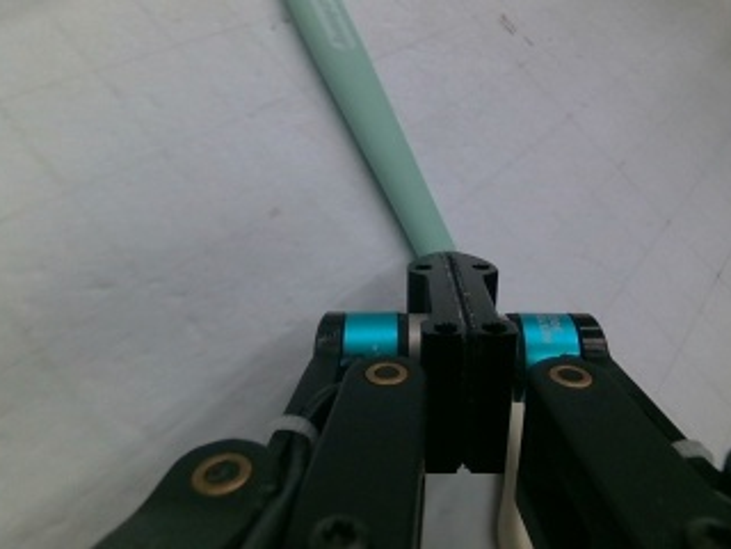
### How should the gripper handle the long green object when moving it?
Grip it firmly enough that it doesn't twist or slip, and move it slowly.

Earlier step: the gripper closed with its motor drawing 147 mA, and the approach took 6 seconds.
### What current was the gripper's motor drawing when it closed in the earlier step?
The motor was drawing 147 mA when the gripper closed.

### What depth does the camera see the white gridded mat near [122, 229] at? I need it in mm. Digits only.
98

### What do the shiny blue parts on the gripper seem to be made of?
Coloured metal

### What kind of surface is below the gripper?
A white surface with faint grid lines

